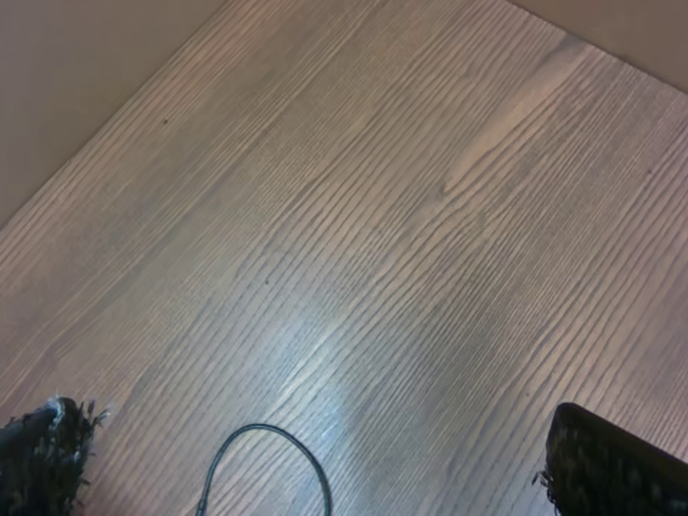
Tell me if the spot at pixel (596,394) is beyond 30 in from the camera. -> nope
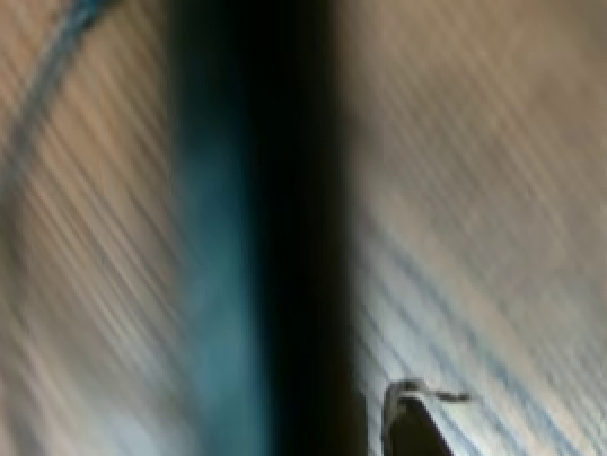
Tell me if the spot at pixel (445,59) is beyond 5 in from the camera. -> yep
